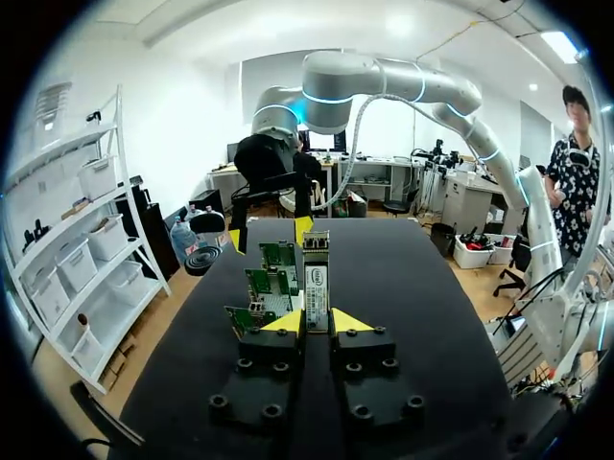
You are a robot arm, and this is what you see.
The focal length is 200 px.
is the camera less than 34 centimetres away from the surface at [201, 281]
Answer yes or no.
No.
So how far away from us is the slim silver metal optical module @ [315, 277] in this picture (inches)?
4.1 inches.
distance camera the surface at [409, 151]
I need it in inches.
104.5 inches.
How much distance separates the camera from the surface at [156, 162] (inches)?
63.6 inches.
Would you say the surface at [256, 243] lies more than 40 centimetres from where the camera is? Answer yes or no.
Yes.
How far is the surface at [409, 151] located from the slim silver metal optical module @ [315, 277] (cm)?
318.0 centimetres.
